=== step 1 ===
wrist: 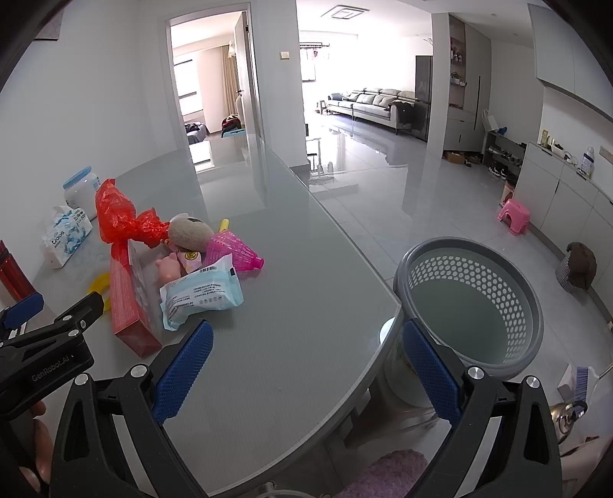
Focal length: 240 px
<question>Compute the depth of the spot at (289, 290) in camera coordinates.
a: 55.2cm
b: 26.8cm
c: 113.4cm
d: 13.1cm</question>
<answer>b</answer>
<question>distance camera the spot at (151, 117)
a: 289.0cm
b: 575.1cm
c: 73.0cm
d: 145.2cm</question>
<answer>d</answer>
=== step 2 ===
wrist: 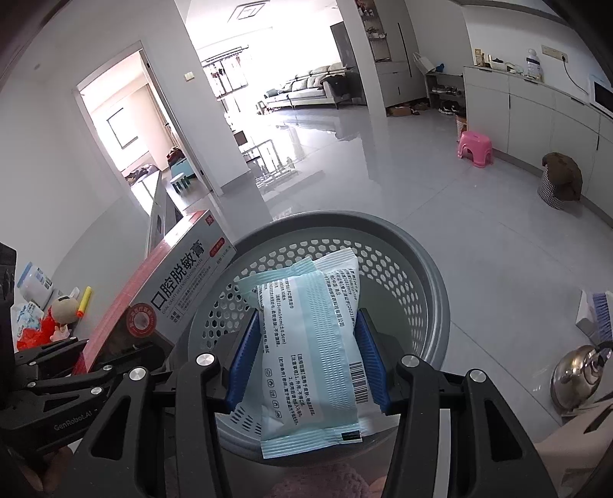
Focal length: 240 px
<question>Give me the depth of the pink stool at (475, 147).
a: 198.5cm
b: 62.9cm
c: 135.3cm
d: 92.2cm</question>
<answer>c</answer>
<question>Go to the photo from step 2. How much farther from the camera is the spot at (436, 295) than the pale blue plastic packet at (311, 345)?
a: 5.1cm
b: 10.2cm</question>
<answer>a</answer>
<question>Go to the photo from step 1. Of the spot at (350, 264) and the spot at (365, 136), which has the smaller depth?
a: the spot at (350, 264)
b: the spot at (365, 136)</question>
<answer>a</answer>
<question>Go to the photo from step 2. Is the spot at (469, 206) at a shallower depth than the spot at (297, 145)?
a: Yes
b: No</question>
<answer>a</answer>
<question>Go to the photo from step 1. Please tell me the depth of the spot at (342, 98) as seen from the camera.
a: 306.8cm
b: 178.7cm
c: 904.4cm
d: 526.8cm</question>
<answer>d</answer>
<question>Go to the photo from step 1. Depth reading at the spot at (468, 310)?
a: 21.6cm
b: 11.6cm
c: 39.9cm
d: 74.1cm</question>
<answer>c</answer>
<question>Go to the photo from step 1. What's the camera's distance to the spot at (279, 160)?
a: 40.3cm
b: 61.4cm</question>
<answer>b</answer>
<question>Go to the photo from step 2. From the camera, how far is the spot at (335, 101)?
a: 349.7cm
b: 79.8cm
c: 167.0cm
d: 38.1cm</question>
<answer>a</answer>
